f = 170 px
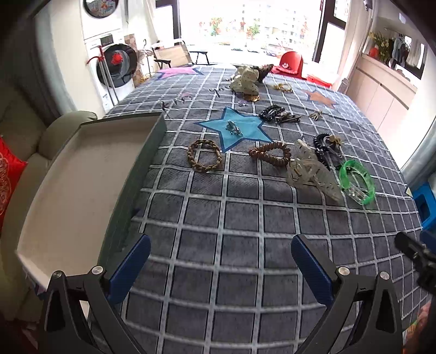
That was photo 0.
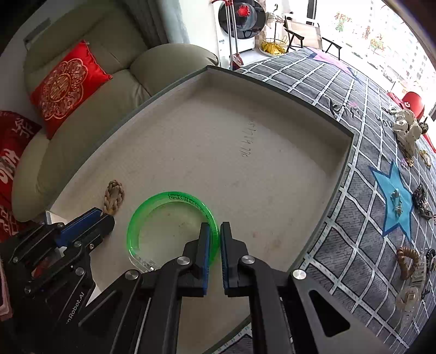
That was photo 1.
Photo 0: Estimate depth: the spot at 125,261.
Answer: It's roughly 0.073 m from the lens.
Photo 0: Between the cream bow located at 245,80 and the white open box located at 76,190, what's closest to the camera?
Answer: The white open box is nearer.
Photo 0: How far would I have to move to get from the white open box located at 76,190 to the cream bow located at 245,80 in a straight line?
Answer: About 0.406 m.
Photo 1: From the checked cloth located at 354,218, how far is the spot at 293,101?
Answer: Estimated: 0.140 m.
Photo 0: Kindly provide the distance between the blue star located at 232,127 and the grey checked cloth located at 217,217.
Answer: It comes to 0.163 m.
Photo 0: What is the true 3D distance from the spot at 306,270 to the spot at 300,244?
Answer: It comes to 0.018 m.
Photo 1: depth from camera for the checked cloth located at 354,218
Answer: Depth: 0.121 m.
